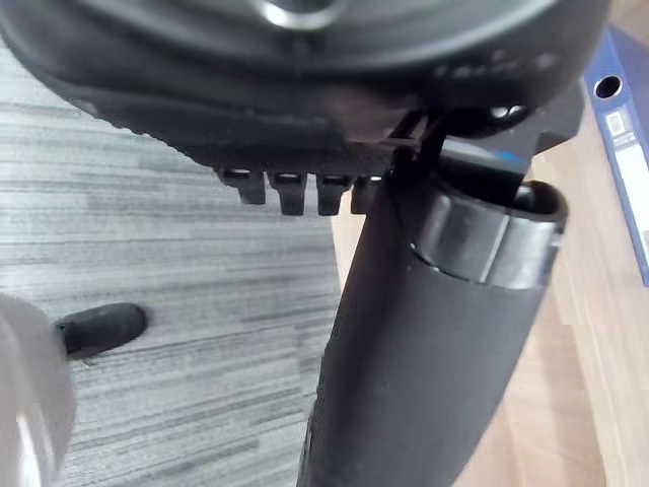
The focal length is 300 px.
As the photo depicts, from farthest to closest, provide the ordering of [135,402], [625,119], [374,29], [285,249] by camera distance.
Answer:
[285,249] > [135,402] > [625,119] > [374,29]

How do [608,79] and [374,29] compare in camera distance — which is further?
[608,79]

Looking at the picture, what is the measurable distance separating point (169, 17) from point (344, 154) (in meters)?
0.05

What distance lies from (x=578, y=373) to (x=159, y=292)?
591 millimetres

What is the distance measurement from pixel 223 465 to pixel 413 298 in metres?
0.64

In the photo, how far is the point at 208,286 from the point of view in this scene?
56.6 centimetres

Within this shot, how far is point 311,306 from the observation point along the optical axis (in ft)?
2.12

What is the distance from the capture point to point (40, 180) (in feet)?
1.60

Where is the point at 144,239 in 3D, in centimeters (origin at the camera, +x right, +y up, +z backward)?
(-33.8, 3.4, -53.6)

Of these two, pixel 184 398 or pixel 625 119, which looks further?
pixel 184 398

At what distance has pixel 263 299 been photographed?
60.4 centimetres

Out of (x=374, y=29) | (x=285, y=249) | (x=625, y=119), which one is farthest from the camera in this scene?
(x=285, y=249)

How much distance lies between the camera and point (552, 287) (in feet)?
0.96

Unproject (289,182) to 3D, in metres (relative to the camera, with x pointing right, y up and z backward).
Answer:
(-0.019, 0.032, -0.125)

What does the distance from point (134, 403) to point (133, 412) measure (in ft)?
0.05

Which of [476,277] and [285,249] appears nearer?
[476,277]

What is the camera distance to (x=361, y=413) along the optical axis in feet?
0.17

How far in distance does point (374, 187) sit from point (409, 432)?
0.297 feet

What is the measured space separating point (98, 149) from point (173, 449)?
529 mm

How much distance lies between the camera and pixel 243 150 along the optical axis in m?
0.07

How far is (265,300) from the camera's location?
1.988 ft

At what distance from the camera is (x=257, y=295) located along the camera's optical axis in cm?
60.2

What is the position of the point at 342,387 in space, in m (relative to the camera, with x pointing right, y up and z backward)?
(0.001, -0.022, -0.053)
